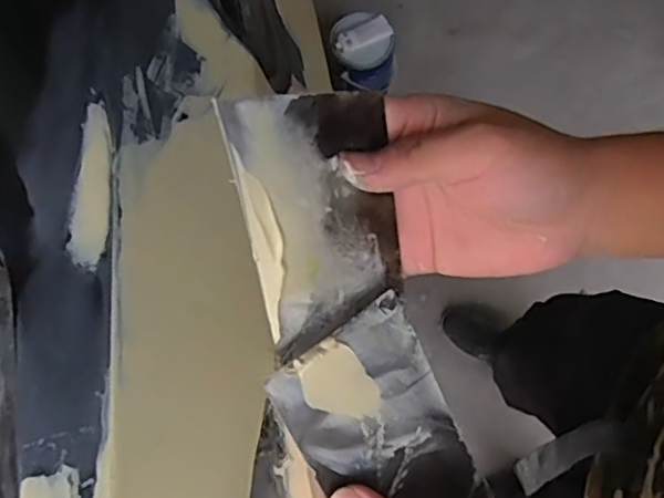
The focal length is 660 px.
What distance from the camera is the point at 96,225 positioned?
41.4 cm

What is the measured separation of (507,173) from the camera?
0.897ft

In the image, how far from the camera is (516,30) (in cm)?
158.6

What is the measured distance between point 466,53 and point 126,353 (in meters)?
1.407

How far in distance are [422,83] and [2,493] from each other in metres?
1.399

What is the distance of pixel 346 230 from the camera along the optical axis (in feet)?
0.973

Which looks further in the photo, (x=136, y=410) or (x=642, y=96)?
(x=642, y=96)

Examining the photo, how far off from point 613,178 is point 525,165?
0.198ft

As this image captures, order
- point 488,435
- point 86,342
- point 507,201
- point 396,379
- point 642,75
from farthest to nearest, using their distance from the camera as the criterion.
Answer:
point 642,75 > point 488,435 > point 86,342 > point 396,379 > point 507,201

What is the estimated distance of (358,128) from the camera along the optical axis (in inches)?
10.98

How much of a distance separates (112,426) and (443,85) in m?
1.415

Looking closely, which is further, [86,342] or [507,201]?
[86,342]

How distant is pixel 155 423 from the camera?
40.6 centimetres

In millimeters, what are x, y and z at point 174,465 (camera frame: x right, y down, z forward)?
(-98, 135, 410)

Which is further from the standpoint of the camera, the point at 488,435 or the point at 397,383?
the point at 488,435

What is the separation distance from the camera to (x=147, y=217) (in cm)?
43.2

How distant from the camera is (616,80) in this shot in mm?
1581

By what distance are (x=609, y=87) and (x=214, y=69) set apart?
1.317 metres

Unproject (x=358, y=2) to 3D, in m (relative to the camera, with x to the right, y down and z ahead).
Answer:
(0.063, -0.592, 1.585)

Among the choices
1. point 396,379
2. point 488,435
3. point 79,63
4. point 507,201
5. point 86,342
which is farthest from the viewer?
point 488,435

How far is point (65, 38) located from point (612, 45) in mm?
1460

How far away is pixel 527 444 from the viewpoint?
1271 millimetres

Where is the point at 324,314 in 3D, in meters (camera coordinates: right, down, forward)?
(-0.003, 0.031, 0.308)
